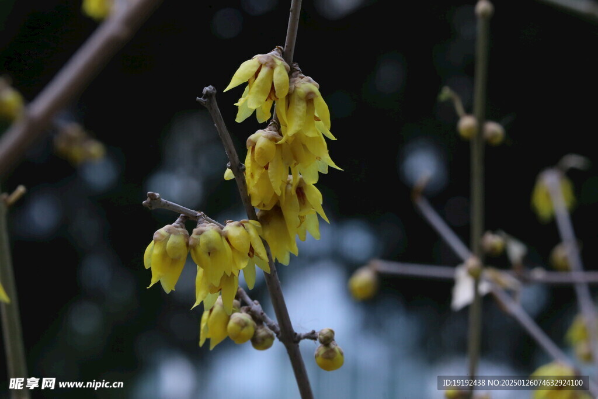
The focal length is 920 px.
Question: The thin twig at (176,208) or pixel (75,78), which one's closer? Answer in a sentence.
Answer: I'd say the thin twig at (176,208).

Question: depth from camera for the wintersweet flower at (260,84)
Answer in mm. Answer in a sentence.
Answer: The camera is 285 millimeters from the wintersweet flower at (260,84).

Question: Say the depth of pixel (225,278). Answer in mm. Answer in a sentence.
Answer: The camera is 289 millimeters from pixel (225,278).

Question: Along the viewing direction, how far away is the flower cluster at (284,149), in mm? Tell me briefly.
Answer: Somewhere near 285 millimeters.

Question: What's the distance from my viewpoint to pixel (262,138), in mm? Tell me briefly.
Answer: About 278 millimeters.

